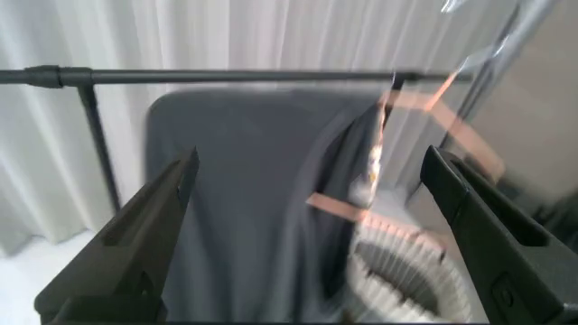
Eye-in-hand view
Question: Is pixel (497, 123) nearer than 2 meters to the camera or not?
Answer: yes

Question: What depth would a depth sensor at the camera report for pixel (508, 52), in m? Number only.
Answer: 1.35

Question: I need the actual distance from pixel (389, 56) to pixel (497, 123), not the on-screen one. I need it in m. Number only.
Answer: 0.65

Question: Say the depth of pixel (43, 233). I need it in m. Number only.
Answer: 1.36

Question: How far does the camera sit from pixel (389, 56), in m? Number only.
Answer: 1.32

